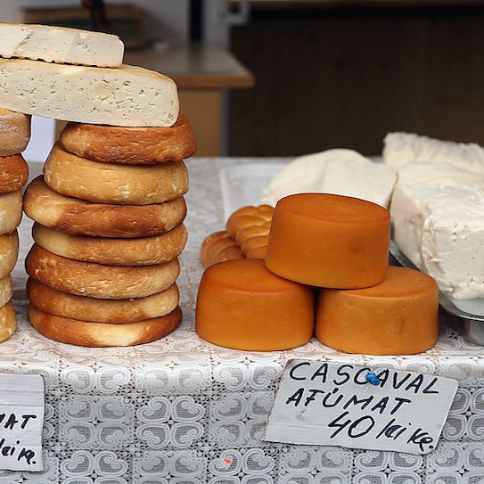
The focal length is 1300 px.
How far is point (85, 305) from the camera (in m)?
1.237
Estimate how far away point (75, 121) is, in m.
1.200
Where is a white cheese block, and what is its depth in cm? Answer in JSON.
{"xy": [69, 92], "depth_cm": 118.5}
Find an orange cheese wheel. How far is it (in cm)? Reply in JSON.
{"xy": [329, 241], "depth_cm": 119.5}
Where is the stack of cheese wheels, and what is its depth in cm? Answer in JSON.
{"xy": [94, 181], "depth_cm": 119.0}
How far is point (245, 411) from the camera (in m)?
1.200
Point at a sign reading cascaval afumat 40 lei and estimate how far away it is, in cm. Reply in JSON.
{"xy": [358, 406], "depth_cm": 119.0}
